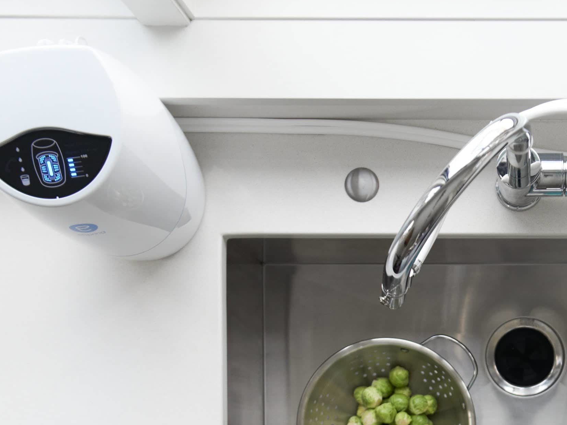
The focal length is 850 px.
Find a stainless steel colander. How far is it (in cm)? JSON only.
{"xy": [343, 405], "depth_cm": 118.0}
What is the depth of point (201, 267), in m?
1.050
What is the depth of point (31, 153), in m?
0.830
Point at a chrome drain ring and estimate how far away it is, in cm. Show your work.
Location: (553, 367)
Edge pixels: (517, 395), (533, 317)
Span in the image = sqrt((533 - 517)**2 + (395 - 317)**2) = 80 px
True span ~ 11.6 cm
Distance = focal length * true span / span in the image = 850 * 11.6 / 80 = 123.2 cm
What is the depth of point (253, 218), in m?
1.057
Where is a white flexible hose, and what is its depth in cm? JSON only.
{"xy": [420, 131], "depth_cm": 104.6}
